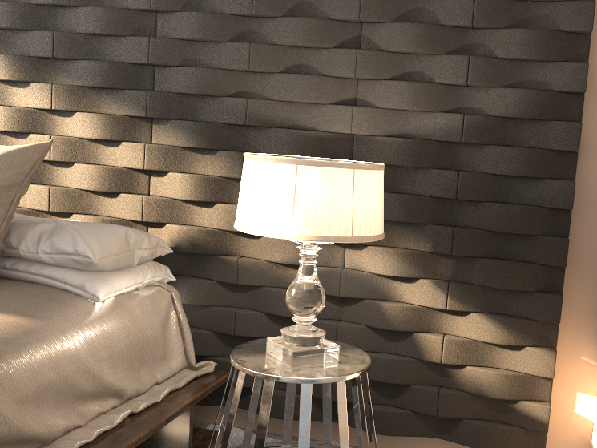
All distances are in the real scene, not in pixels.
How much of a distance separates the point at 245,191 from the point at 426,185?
0.72 meters

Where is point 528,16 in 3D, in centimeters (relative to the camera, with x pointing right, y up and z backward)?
(78, 71, -233)

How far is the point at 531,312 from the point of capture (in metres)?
2.40

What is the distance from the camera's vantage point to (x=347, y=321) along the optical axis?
2642 mm

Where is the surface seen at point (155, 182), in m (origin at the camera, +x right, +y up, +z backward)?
(-0.54, 0.16, -2.83)

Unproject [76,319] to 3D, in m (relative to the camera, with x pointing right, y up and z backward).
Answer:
(-0.66, -0.29, -2.22)

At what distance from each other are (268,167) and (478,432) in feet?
4.11

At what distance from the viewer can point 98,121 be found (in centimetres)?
284

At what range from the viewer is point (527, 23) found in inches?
92.0

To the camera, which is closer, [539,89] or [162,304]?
[539,89]

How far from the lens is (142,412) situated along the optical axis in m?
2.32

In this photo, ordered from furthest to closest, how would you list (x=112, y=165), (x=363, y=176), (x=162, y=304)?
1. (x=112, y=165)
2. (x=162, y=304)
3. (x=363, y=176)

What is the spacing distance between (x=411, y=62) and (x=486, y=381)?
1.17 m

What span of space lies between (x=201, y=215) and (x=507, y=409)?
4.45 feet

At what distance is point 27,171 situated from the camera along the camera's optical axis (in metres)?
2.42

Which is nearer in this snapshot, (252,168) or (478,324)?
(252,168)

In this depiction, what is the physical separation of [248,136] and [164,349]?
83 centimetres

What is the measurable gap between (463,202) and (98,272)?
126 cm

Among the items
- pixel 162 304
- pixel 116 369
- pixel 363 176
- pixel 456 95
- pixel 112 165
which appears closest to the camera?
pixel 363 176

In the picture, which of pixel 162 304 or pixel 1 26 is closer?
pixel 162 304

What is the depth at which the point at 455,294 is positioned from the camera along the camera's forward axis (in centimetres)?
246

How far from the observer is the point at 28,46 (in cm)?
294

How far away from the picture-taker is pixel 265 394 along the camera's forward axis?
209 centimetres
